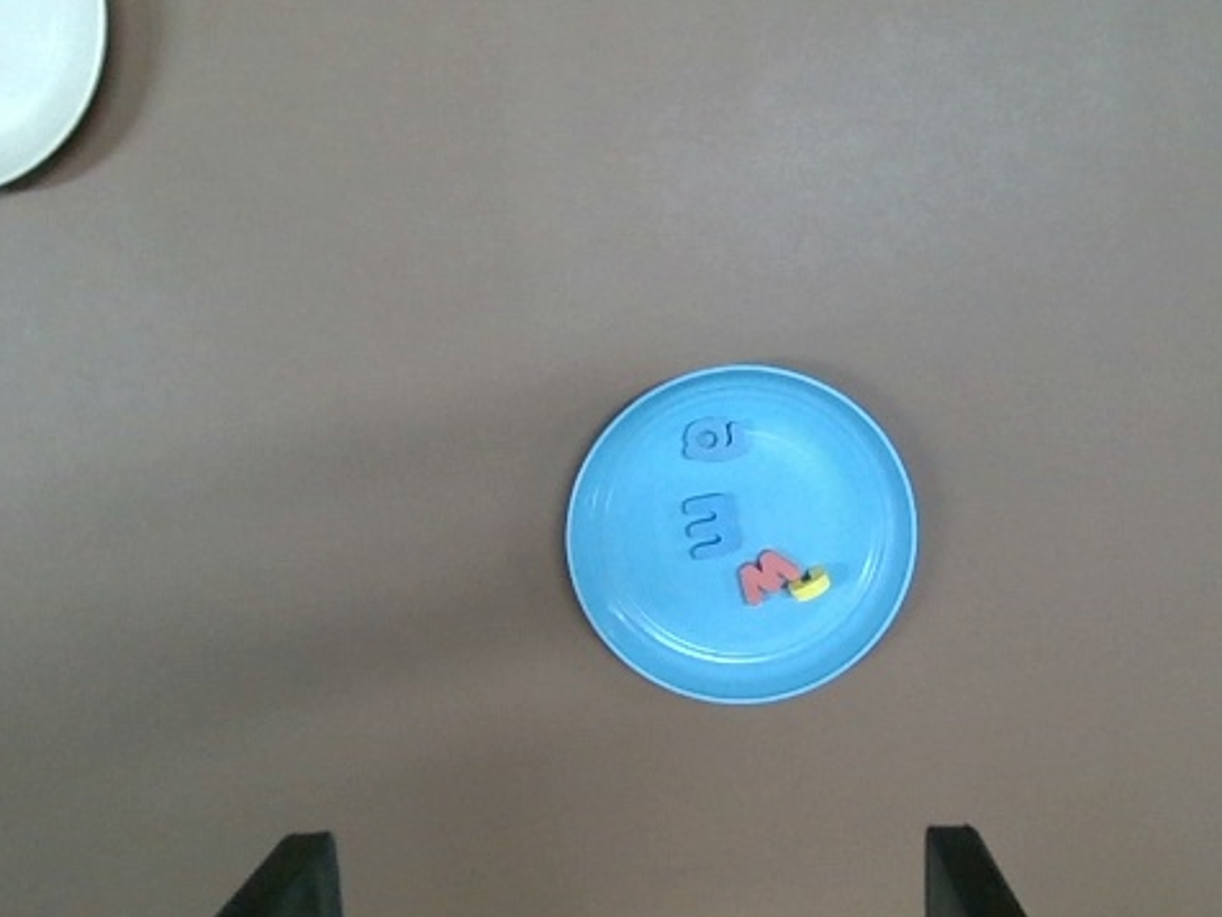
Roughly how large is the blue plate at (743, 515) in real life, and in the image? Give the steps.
Physical size ~ 19.7 cm
Edges: (568, 534), (915, 534)
Apparent size = 915 - 568 = 347 px
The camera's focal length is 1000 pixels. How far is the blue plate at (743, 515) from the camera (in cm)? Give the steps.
Distance = focal length * physical size / apparent size = 1000 * 19.7 / 347 = 56.8 cm
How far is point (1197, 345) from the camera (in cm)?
56.2
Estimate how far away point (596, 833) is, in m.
0.626
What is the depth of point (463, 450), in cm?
57.4
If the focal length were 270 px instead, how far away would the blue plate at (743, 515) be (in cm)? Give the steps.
Distance = focal length * physical size / apparent size = 270 * 19.7 / 347 = 15.3 cm
